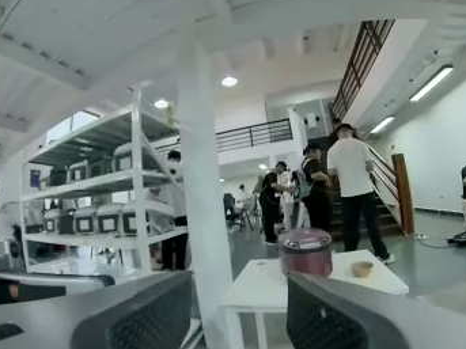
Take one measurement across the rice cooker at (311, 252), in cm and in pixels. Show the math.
Real size: about 22.9 cm
Opposite edges: (280, 252), (332, 252)
Size in pixels = 332 - 280 = 52 px
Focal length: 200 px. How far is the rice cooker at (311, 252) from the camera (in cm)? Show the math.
Distance = focal length * real size / size in pixels = 200 * 22.9 / 52 = 88.1 cm
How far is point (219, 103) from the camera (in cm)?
802.2
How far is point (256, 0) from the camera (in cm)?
149.9
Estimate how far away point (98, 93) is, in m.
2.06
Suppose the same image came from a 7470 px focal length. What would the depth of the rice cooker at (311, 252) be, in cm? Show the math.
Distance = focal length * real size / size in pixels = 7470 * 22.9 / 52 = 3289.7 cm
